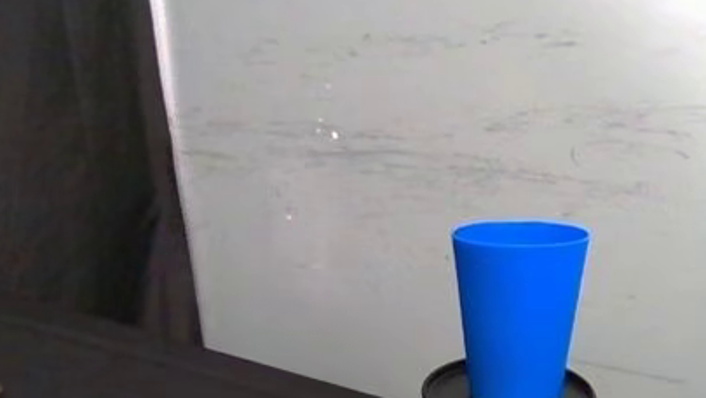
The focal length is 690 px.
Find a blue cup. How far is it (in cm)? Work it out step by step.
Location: (522, 267)
Endpoints: (462, 316), (574, 316)
Span in pixels = 574 - 462 = 112 px
Real span ≈ 5.0 cm
Distance = focal length * real span / span in pixels = 690 * 5.0 / 112 = 30.8 cm
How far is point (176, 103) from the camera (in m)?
1.03
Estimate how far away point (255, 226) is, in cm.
99.8
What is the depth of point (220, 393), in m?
0.57
